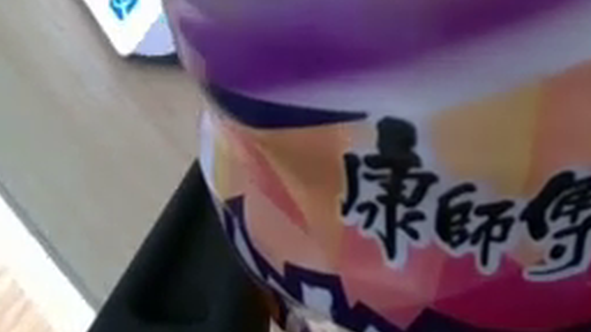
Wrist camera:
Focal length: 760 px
1. Which of the two, point (107, 141) or point (116, 312), is further from the camera?
1. point (107, 141) 2. point (116, 312)
1
2. Which object, point (195, 268) or point (58, 236), has more distance to the camera?
1. point (195, 268) 2. point (58, 236)
2
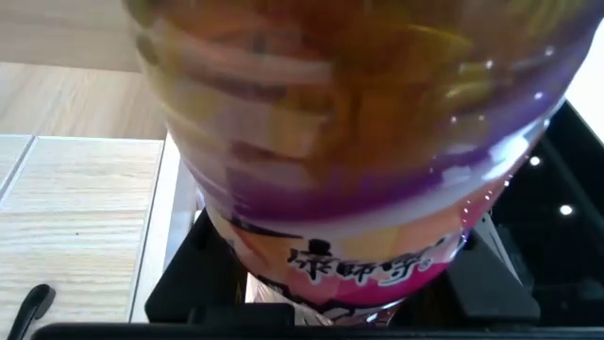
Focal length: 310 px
3. Which of the two, point (94, 242) or point (69, 85), is further from the camera?
1. point (69, 85) 2. point (94, 242)
1
4. Which object, point (64, 59) or point (212, 270), has more distance to the camera?
1. point (212, 270) 2. point (64, 59)
2
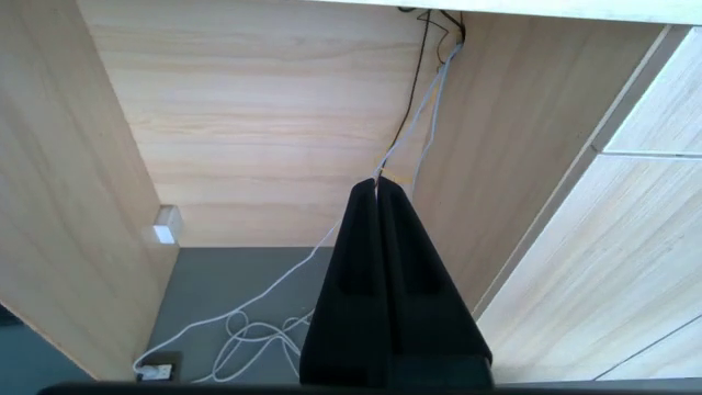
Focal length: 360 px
5. Which of the two, point (683, 201) or point (346, 89), is further from the camera?
1. point (683, 201) 2. point (346, 89)
2
6. Which object, point (240, 282) or point (676, 169), has more distance to the camera?
1. point (240, 282) 2. point (676, 169)
1
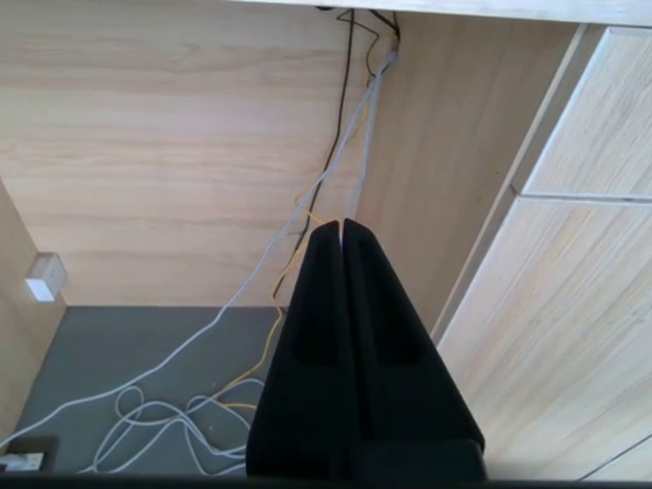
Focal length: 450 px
7. Which of the two, point (549, 82) or point (545, 444), is further from the camera?
1. point (545, 444) 2. point (549, 82)
1
8. Which object, point (118, 95) or point (22, 220), has more distance to the camera?
1. point (118, 95) 2. point (22, 220)
2
